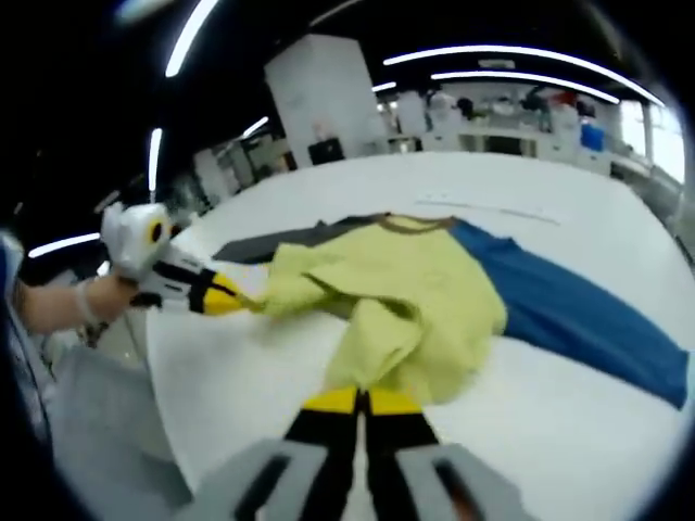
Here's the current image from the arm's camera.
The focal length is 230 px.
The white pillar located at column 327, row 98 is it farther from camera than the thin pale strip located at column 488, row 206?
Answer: Yep
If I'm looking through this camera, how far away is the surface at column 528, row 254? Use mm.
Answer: 233 mm
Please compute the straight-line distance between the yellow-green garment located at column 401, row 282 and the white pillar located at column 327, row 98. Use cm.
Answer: 293.6 cm
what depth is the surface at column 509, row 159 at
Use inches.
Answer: 24.9 in
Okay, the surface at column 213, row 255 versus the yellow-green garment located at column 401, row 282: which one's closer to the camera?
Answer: The yellow-green garment located at column 401, row 282
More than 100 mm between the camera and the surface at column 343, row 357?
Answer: Yep
